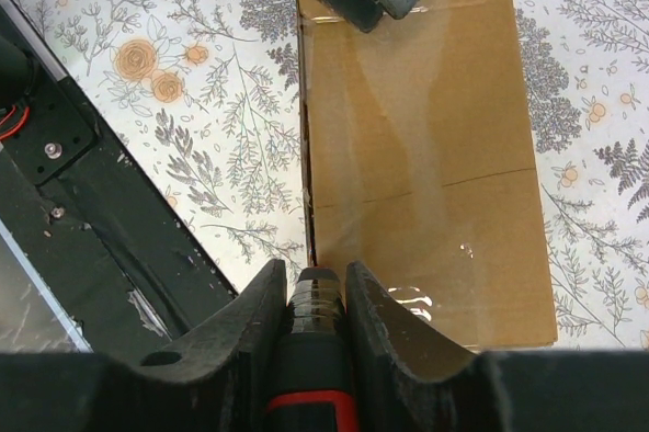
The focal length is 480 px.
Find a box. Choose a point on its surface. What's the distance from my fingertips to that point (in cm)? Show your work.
Where the fingertips would meet: at (316, 270), depth ≈ 14.9 cm
Box: at (422, 189), depth ≈ 23.3 cm
Forward = object depth - fingertip depth = 23.3 - 14.9 = 8.4 cm
Right of the fingertips ≈ 5.1 cm
Down from the fingertips ≈ -2.9 cm
Distance = sqrt(forward^2 + right^2 + down^2) = sqrt(8.4^2 + 5.1^2 + (-2.9)^2) = 10.2 cm
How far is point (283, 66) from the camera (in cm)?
41.4
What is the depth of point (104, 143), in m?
0.417
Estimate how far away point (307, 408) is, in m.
0.089
